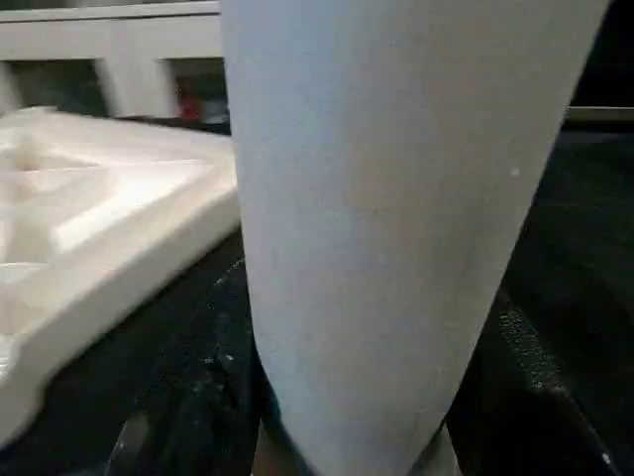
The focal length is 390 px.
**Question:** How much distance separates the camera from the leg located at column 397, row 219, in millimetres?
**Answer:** 49 millimetres

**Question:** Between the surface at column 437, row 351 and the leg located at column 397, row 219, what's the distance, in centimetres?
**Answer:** 2.7 centimetres

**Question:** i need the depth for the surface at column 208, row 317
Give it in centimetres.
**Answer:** 7.4 centimetres

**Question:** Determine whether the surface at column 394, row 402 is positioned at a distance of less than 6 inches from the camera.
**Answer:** Yep

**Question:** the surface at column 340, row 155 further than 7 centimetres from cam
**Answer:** Nope

